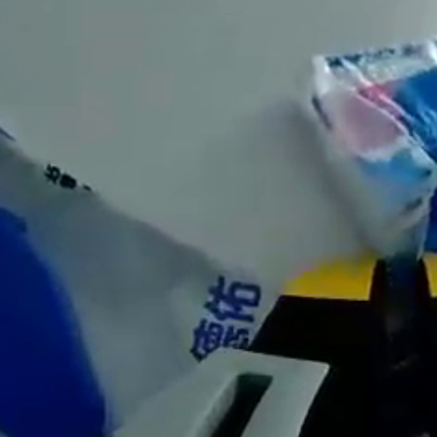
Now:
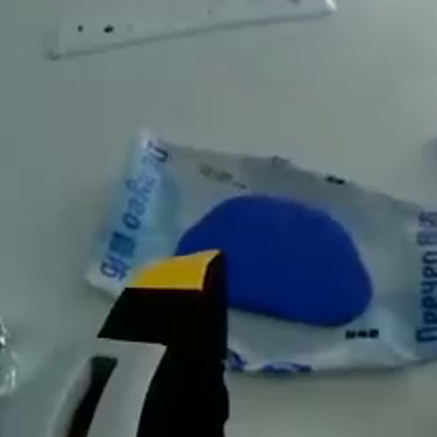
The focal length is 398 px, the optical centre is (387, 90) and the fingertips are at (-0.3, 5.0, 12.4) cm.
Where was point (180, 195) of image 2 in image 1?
out of view
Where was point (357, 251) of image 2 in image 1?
[79, 325]
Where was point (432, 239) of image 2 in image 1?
[228, 345]
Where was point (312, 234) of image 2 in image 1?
[8, 277]
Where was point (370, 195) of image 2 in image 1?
[121, 219]
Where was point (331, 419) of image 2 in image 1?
out of view
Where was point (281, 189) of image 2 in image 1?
out of view
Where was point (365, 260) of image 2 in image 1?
[92, 349]
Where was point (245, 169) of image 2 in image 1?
out of view
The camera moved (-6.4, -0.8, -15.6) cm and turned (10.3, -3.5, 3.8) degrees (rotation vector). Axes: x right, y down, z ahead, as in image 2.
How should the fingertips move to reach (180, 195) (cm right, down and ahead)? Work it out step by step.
In image 1: out of view, so can't triangulate
Depth by eye ≈ 20.9 cm
Right of the camera ≈ -12.4 cm
Down from the camera ≈ 6.3 cm
Offset = (right, down, depth) - fingertips = (-12.4, 6.3, 20.9) - (-0.3, 5.0, 12.4) = (-12.1, 1.3, 8.5) cm
Would closing now pinch that exact spot? no
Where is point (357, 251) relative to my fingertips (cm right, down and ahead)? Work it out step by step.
In image 1: (79, 325)
Lens distortion: too large to triangulate
Depth by eye ≈ 22.3 cm
Right of the camera ≈ -1.8 cm
Down from the camera ≈ 9.6 cm
Offset = (right, down, depth) - fingertips = (-1.8, 9.6, 22.3) - (-0.3, 5.0, 12.4) = (-1.5, 4.6, 9.9) cm
Would closing now pinch that exact spot? no
